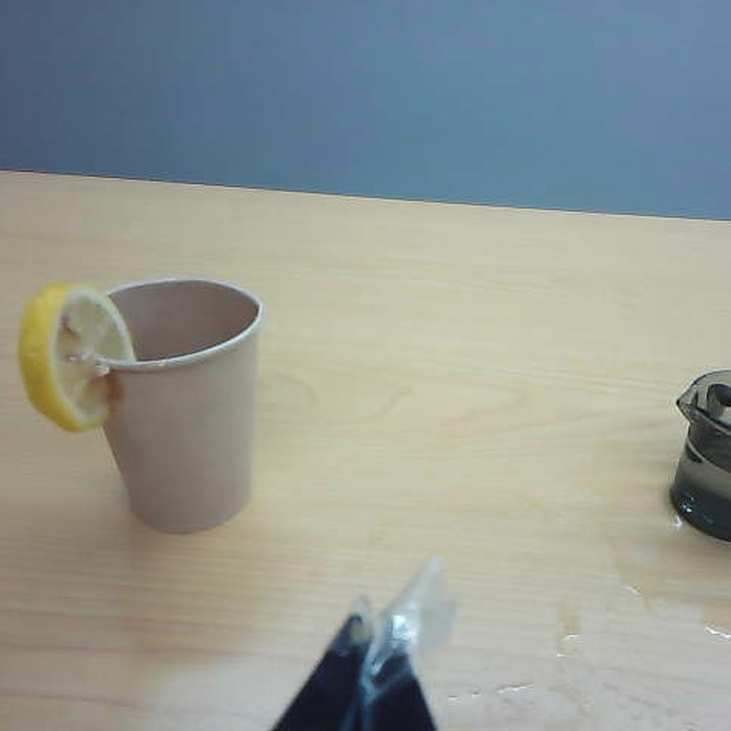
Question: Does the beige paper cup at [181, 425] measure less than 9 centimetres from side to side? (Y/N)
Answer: Y

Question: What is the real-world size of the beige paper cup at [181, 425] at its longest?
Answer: 11.2 centimetres

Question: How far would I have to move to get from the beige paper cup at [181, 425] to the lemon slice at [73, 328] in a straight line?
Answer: 5.3 centimetres

